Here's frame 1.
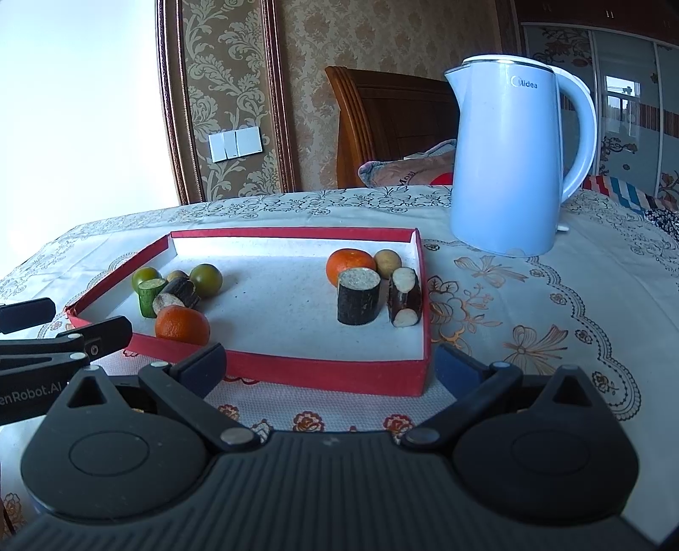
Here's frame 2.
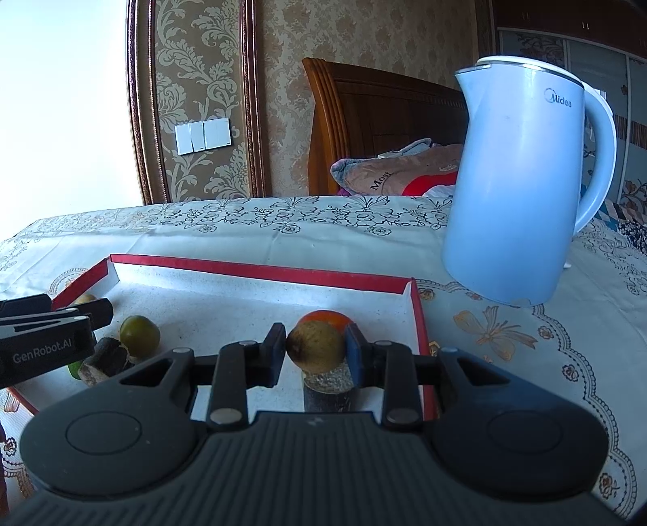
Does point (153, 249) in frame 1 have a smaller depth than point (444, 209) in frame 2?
Yes

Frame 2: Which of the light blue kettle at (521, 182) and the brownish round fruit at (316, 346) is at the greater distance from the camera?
light blue kettle

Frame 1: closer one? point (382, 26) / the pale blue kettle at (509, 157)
pale blue kettle at (509, 157)

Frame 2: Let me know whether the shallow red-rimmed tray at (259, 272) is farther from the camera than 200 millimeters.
Yes

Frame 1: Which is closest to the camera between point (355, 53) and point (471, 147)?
point (471, 147)

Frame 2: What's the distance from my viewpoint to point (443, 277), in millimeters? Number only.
290

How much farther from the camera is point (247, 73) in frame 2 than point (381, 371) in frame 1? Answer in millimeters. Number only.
641

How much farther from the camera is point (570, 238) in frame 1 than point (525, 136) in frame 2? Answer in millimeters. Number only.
152

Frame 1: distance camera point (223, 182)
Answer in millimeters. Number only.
932

